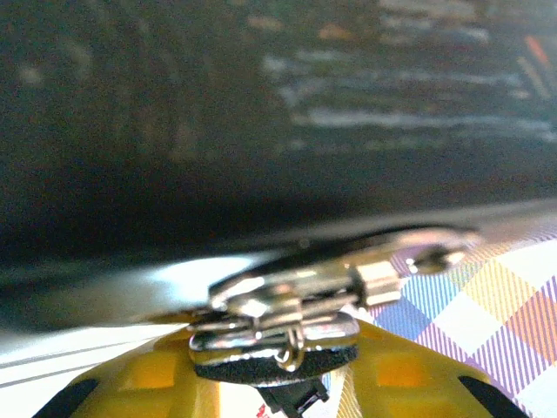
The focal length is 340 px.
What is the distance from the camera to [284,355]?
75 millimetres

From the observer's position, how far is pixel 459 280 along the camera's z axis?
0.682m

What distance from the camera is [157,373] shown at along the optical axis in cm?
7.2

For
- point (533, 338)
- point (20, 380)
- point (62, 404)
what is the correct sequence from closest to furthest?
point (62, 404) → point (20, 380) → point (533, 338)

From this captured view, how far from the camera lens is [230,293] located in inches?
2.51

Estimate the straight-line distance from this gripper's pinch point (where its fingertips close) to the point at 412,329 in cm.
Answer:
73.4

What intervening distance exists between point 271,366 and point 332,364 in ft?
0.045

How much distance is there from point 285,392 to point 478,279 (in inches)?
17.42

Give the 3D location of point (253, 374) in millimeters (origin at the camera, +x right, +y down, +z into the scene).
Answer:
(-4, 36, 75)

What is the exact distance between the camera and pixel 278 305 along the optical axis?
0.065 metres

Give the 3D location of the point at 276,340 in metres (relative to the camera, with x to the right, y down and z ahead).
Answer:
(0.001, 0.027, 0.071)

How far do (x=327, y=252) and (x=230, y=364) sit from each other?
0.111 ft

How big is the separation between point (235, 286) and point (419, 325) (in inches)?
30.05

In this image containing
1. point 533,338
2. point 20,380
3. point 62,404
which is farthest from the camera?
point 533,338

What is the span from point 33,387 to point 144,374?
1.224 ft

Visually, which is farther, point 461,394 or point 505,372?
point 505,372

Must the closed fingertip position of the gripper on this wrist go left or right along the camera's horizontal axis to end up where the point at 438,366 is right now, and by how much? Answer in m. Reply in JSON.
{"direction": "right", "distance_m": 0.031}

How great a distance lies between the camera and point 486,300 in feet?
2.131

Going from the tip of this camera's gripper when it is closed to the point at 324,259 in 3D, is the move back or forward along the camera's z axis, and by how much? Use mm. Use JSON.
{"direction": "back", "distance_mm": 31}

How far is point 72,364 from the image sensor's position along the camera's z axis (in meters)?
0.347

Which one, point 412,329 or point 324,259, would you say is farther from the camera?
point 412,329

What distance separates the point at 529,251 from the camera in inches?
24.22

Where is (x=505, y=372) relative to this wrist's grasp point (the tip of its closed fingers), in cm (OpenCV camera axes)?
(42.2, 26.1, 52.5)

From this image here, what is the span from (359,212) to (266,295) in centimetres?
2.3

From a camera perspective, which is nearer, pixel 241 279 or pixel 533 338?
pixel 241 279

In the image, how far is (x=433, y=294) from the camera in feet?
2.323

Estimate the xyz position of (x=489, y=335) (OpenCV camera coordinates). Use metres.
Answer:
(0.408, 0.237, 0.639)
